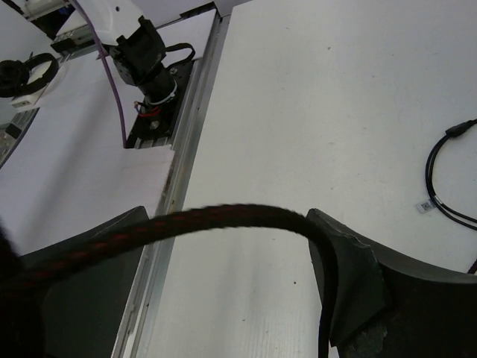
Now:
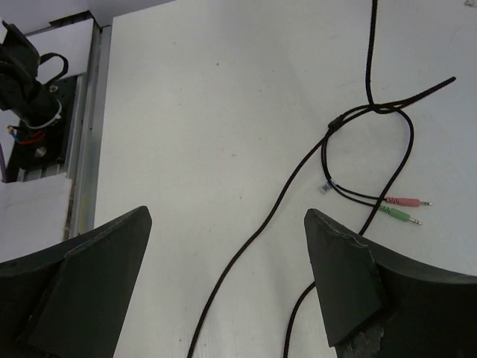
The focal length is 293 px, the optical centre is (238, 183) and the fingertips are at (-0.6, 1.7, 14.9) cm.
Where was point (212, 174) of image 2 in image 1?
[304, 161]
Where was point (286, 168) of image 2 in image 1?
[390, 164]
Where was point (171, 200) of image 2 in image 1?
[258, 182]
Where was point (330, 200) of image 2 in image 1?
[431, 220]
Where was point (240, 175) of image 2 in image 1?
[335, 165]
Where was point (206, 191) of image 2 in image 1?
[295, 177]
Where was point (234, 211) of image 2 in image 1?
[322, 202]
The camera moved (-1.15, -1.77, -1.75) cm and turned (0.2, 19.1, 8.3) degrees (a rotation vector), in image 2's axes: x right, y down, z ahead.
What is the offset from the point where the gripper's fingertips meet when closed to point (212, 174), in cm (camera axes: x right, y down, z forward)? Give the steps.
In image 1: (304, 161)
Lens distortion: small
Corrected for the turn = (304, 161) rotated by (-0.2, -19.1, -8.3) degrees = (202, 160)
Disparity in y = 160 − 174 = -14 px
Pixels from centre = 160 − 183 = -23 px
Depth = (focal length × move down − pixels from centre × move ahead) ÷ disparity = (293 × (-1.77) − (-23) × (-1.75)) ÷ (-14) = (-518.61 − 40.25) ÷ (-14) = -558.86 ÷ (-14) = 39.9 cm
Right of the camera = (x − centre x) × depth ÷ focal length = (212 − 238) × 39.9 ÷ 293 = -3.5 cm
Down from the camera = (y − centre y) × depth ÷ focal length = (174 − 183) × 39.9 ÷ 293 = -1.2 cm
Offset = (right, down, depth) − fingertips = (-3.5, -1.2, 39.9) − (-0.6, 1.7, 14.9) = (-2.9, -2.9, 25.0) cm
Is that point where the fingertips would close? no
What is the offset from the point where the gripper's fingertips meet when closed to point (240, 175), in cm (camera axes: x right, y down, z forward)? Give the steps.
In image 1: (335, 165)
Lens distortion: small
Corrected for the turn = (335, 165) rotated by (-0.2, -19.1, -8.3) degrees = (231, 161)
Disparity in y = 161 − 175 = -14 px
Pixels from centre = 161 − 183 = -22 px
Depth = (focal length × move down − pixels from centre × move ahead) ÷ disparity = (293 × (-1.77) − (-22) × (-1.75)) ÷ (-14) = (-518.61 − 38.5) ÷ (-14) = -557.11 ÷ (-14) = 39.8 cm
Right of the camera = (x − centre x) × depth ÷ focal length = (240 − 238) × 39.8 ÷ 293 = 0.3 cm
Down from the camera = (y − centre y) × depth ÷ focal length = (175 − 183) × 39.8 ÷ 293 = -1.1 cm
Offset = (right, down, depth) − fingertips = (0.3, -1.1, 39.8) − (-0.6, 1.7, 14.9) = (0.9, -2.8, 24.9) cm
Is that point where the fingertips would close? no
